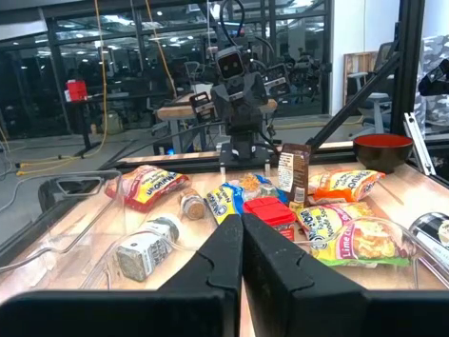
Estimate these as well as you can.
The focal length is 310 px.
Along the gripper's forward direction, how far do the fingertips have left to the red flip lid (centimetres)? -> 25.7
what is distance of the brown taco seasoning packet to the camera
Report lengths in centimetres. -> 53.6
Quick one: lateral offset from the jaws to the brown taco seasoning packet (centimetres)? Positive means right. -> +12.3
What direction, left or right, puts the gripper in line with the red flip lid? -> right
